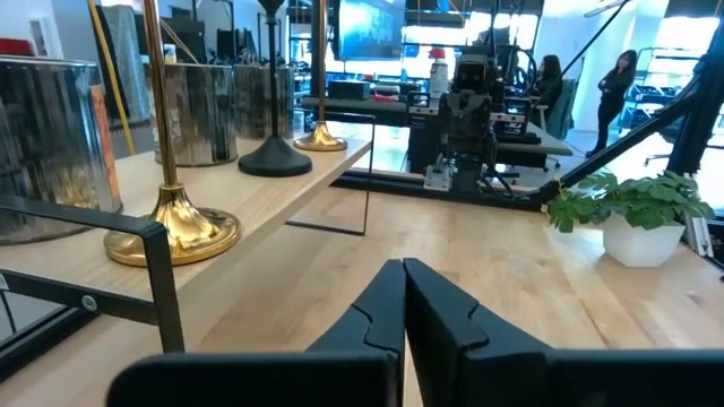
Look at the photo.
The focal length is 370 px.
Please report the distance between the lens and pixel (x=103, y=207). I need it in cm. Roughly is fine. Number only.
21

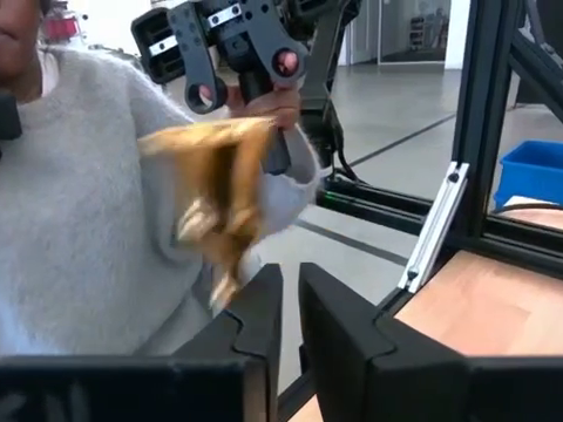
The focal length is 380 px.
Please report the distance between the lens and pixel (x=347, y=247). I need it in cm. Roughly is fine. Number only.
53

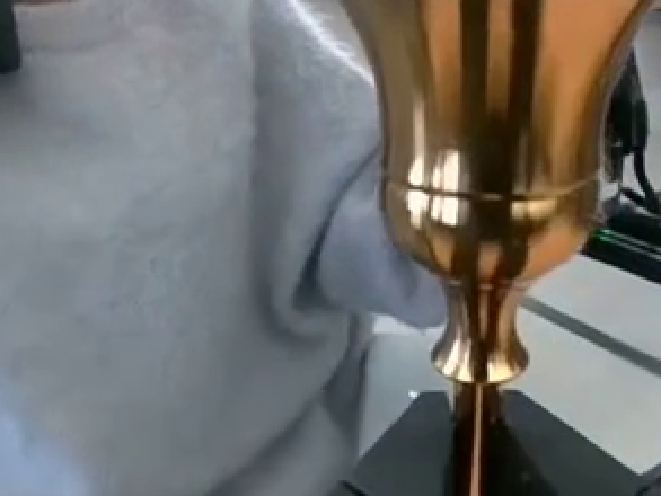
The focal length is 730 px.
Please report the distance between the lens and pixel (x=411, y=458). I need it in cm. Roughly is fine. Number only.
8

